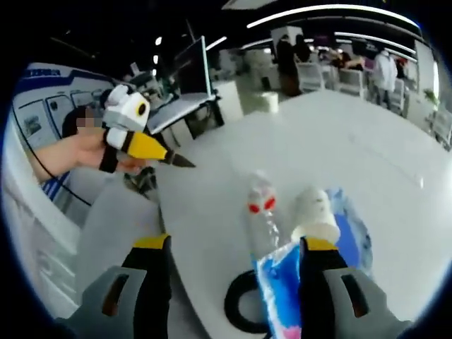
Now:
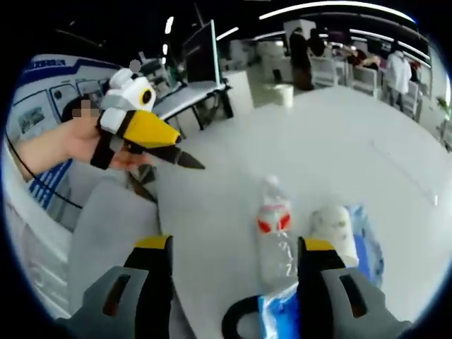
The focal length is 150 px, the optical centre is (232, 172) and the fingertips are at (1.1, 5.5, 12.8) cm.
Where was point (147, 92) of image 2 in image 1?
[142, 106]
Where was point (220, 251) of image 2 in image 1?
[217, 236]
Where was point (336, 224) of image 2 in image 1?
[314, 200]
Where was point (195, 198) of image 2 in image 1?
[192, 193]
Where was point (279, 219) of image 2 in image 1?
[267, 205]
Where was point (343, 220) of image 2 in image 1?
[321, 197]
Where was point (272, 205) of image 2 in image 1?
[261, 194]
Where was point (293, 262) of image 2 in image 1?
[280, 234]
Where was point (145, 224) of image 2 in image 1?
[148, 217]
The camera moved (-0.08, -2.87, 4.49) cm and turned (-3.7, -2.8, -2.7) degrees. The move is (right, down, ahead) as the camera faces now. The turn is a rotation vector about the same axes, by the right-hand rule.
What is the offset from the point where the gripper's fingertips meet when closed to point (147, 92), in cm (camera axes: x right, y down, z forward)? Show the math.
Match in image 1: (142, 106)
Lens distortion: too large to triangulate
Estimated depth ~ 17.3 cm
Right of the camera ~ -12.5 cm
Down from the camera ~ -11.8 cm
Offset = (right, down, depth) - fingertips = (-12.5, -11.8, 17.3) - (1.1, 5.5, 12.8) = (-13.6, -17.3, 4.5) cm
Between the fingers? no
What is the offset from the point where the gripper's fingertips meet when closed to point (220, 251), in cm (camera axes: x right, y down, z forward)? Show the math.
Match in image 1: (217, 236)
Lens distortion: too large to triangulate
Estimated depth ~ 22.3 cm
Right of the camera ~ -2.0 cm
Down from the camera ~ 13.0 cm
Offset = (right, down, depth) - fingertips = (-2.0, 13.0, 22.3) - (1.1, 5.5, 12.8) = (-3.1, 7.5, 9.5) cm
Between the fingers? no
